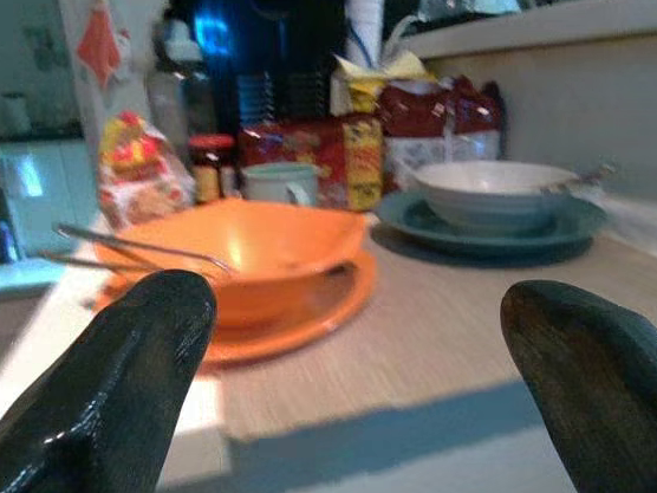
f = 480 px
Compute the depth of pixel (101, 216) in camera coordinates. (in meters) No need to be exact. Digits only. 0.66
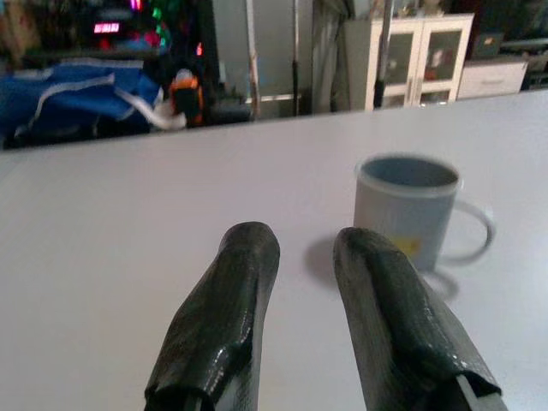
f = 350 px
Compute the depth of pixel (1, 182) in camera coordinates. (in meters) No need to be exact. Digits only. 0.49
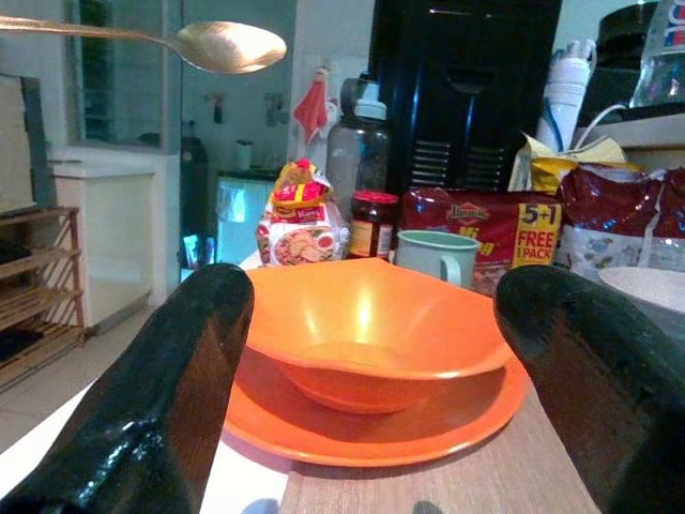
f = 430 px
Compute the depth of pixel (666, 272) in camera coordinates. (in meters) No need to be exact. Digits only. 0.40
